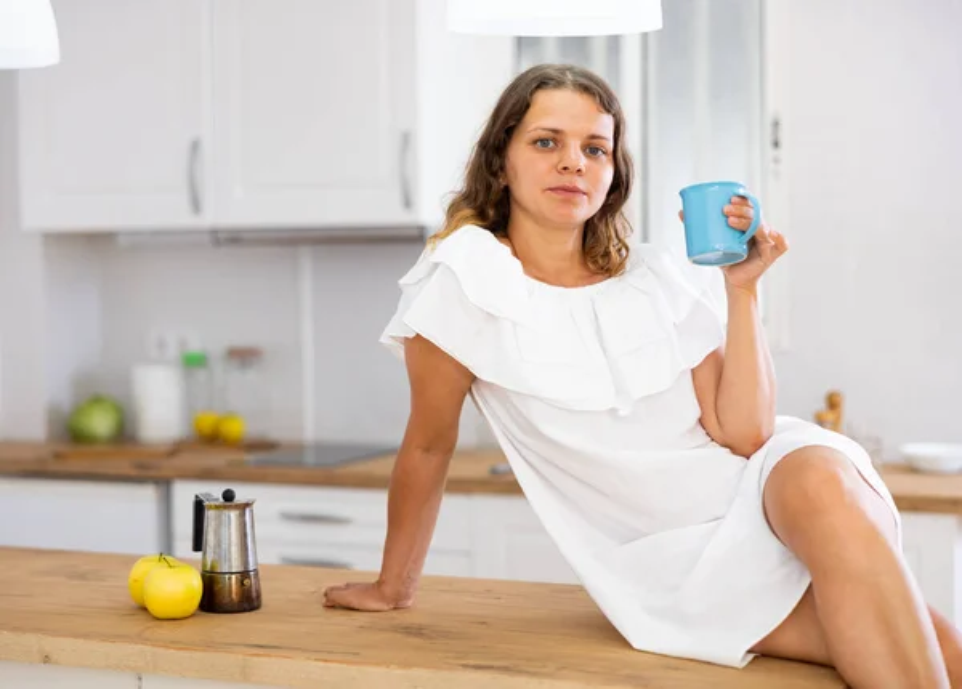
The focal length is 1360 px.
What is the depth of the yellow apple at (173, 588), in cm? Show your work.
Edge pixels: (143, 591), (202, 591)
Physical span ≈ 8.7 cm
Span in pixels = 202 - 143 = 59 px
Distance = focal length * physical span / span in pixels = 1360 * 8.7 / 59 = 200.5 cm
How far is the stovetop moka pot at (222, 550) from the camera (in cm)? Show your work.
Edge pixels: (227, 487), (237, 612)
Physical span ≈ 19.1 cm
Span in pixels = sqrt((237 - 227)^2 + (612 - 487)^2) = 125 px
Distance = focal length * physical span / span in pixels = 1360 * 19.1 / 125 = 207.8 cm
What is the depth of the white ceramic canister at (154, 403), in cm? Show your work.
Edge pixels: (156, 363), (159, 443)
Physical span ≈ 24.3 cm
Span in pixels = sqrt((159 - 156)^2 + (443 - 363)^2) = 80 px
Distance = focal length * physical span / span in pixels = 1360 * 24.3 / 80 = 413.1 cm
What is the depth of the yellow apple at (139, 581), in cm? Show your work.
Edge pixels: (170, 555), (133, 601)
Physical span ≈ 9.1 cm
Span in pixels = sqrt((170 - 133)^2 + (601 - 555)^2) = 59 px
Distance = focal length * physical span / span in pixels = 1360 * 9.1 / 59 = 209.8 cm
